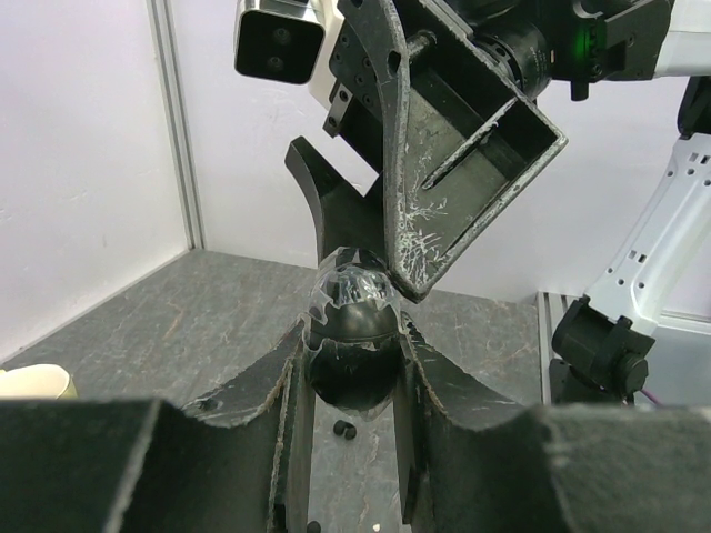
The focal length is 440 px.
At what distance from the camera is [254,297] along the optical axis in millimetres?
761

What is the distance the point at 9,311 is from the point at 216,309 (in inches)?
11.27

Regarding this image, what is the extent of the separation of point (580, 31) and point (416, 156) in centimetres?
15.9

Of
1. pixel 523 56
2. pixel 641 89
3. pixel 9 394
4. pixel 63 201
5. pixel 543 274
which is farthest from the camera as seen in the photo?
pixel 543 274

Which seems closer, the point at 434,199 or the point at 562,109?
the point at 434,199

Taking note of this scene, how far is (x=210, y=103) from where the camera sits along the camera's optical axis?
83.3 cm

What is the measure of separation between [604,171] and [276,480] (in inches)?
29.43

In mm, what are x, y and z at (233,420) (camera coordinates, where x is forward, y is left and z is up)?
(65, 19, -23)

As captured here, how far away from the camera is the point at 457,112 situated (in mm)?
161

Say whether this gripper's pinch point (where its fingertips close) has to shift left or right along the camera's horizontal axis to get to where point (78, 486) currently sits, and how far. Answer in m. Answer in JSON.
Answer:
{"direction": "left", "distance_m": 0.018}

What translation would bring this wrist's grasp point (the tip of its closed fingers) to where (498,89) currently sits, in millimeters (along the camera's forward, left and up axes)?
(5, -50, 82)

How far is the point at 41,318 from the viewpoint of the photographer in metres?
0.671

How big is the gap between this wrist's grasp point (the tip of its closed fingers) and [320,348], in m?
0.047

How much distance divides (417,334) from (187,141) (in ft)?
2.896

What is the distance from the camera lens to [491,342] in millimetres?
654

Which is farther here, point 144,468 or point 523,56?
point 523,56

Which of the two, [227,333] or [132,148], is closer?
[227,333]

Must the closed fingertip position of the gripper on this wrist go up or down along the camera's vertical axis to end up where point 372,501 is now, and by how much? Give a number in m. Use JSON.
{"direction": "down", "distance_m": 0.209}

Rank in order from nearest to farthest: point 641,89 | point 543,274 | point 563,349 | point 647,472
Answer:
point 647,472 < point 563,349 < point 641,89 < point 543,274

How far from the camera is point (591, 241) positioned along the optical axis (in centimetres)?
72.7

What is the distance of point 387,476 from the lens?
0.446 meters

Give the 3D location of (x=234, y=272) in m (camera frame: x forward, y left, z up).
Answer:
(0.843, 0.246, -0.008)

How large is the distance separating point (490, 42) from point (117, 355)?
2.025 feet

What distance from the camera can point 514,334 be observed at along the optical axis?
67.3cm

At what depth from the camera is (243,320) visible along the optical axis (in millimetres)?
699

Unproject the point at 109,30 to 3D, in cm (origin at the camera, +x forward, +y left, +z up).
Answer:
(70.1, 41.1, 38.8)

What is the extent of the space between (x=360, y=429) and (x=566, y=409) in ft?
1.641
